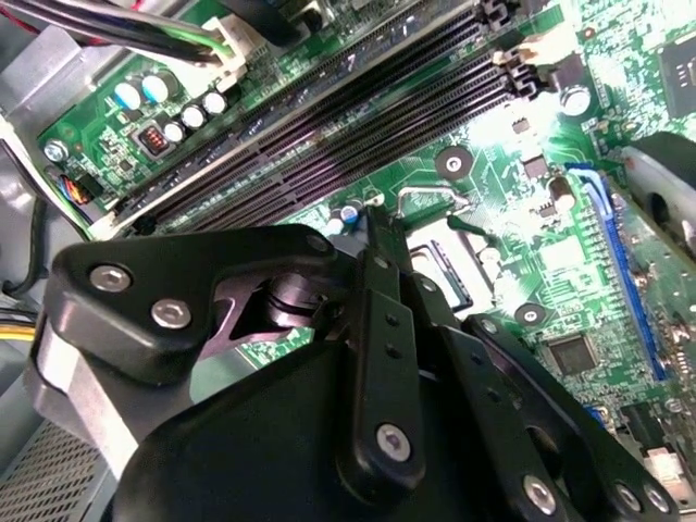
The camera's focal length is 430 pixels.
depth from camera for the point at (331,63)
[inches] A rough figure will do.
About 5 inches.
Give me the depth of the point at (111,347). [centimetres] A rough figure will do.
About 7 centimetres.
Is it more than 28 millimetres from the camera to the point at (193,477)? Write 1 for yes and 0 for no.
1
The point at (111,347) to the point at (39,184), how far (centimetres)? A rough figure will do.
About 12 centimetres.
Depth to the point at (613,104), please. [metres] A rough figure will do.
About 0.13 metres.
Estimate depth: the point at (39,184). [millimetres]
About 152 millimetres.
